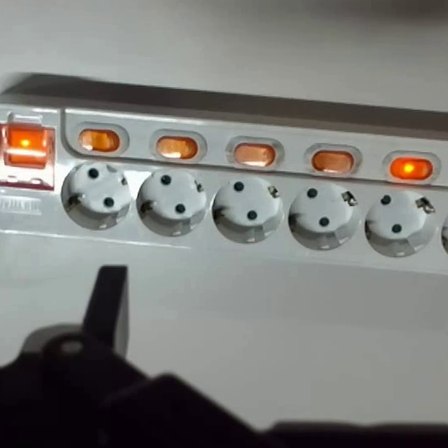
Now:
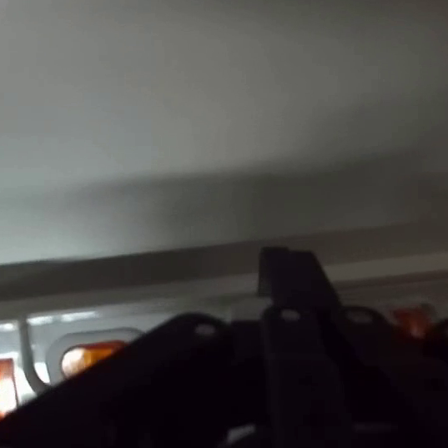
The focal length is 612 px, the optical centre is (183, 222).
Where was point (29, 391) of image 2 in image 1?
[61, 148]
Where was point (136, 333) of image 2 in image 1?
[120, 128]
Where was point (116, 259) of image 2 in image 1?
[116, 84]
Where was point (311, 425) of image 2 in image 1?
on the gripper
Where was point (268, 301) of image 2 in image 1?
on the gripper
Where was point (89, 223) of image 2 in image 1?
[104, 59]
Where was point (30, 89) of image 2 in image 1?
out of view
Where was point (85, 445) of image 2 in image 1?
on the gripper
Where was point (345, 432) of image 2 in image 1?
on the gripper
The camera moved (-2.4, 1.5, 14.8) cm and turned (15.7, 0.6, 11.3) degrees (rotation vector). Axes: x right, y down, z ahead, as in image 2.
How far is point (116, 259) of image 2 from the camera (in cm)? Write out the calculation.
In image 1: (116, 84)
Lens distortion: small
Without the rotation = (116, 84) rotated by (-15.7, -0.6, -11.3) degrees = (102, 269)
Parallax in x = 102 − 116 = -14 px
Pixels from centre = 102 − 183 = -81 px
Depth = (focal length × move right − pixels from centre × move ahead) ÷ parallax = (612 × (-2.4) − (-81) × 14.8) ÷ (-14) = (-1468.8 − (-1198.8)) ÷ (-14) = -270 ÷ (-14) = 19.3 cm
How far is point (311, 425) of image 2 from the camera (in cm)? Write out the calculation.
In image 1: it moves with the camera, so can't triangulate
Depth ≈ 8.8 cm
